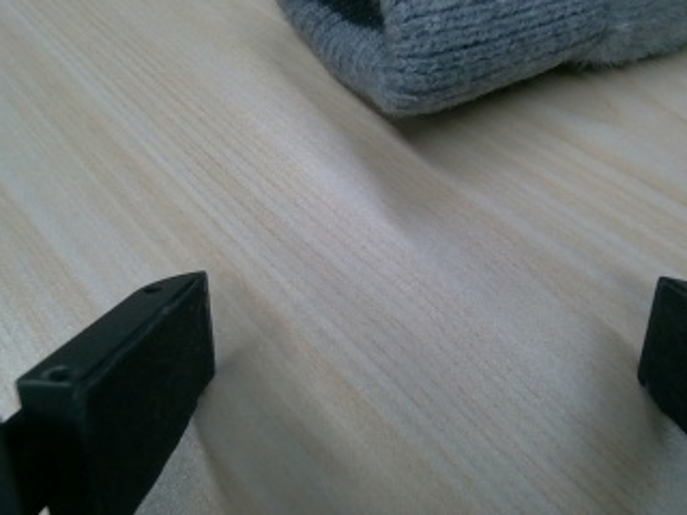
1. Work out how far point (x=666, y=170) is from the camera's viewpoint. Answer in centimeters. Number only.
11.8
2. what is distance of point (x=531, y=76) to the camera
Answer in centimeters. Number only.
12.2
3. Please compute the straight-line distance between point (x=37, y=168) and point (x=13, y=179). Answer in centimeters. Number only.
0.6
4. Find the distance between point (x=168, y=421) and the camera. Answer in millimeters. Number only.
72
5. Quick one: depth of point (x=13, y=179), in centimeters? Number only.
12.8
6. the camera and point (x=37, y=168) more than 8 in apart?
No.
